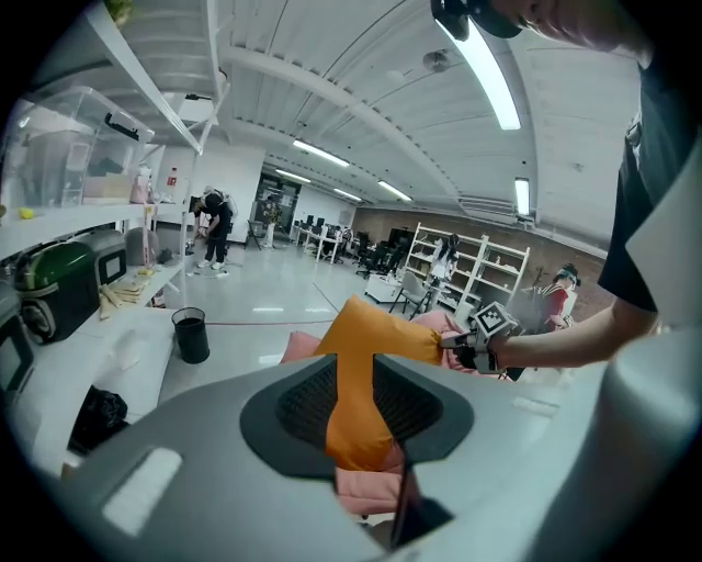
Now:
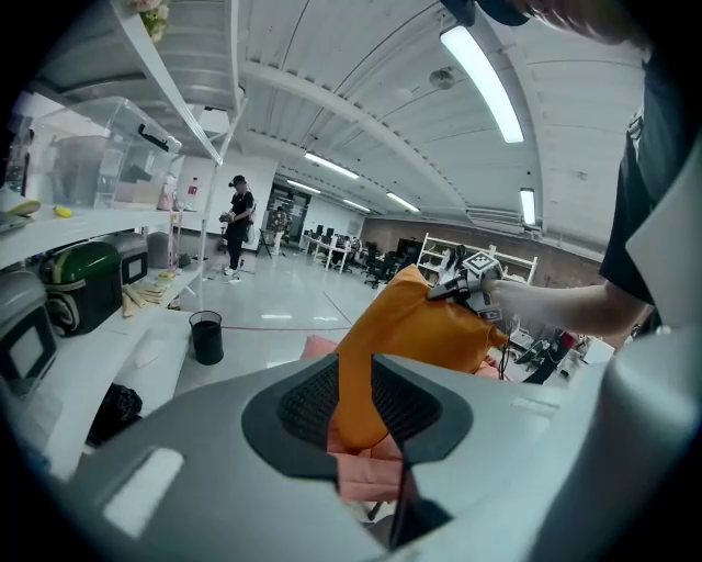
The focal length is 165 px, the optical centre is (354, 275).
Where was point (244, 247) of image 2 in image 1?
[230, 239]
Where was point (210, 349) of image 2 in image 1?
[194, 347]
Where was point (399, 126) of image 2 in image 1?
[391, 112]
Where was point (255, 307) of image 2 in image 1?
[243, 302]
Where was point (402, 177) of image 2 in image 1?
[393, 165]
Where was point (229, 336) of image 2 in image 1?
[216, 332]
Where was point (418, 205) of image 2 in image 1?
[410, 194]
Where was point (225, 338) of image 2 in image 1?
[210, 335]
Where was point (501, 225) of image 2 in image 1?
[495, 215]
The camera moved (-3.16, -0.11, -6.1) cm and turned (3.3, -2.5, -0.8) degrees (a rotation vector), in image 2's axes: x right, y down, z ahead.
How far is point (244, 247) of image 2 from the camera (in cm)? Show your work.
Match in image 1: (230, 239)
Lens distortion: too large to triangulate
Estimated depth ~ 417.7 cm
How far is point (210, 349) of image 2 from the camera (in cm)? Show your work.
Match in image 1: (194, 347)
Lens distortion: too large to triangulate
Estimated depth ~ 90.1 cm
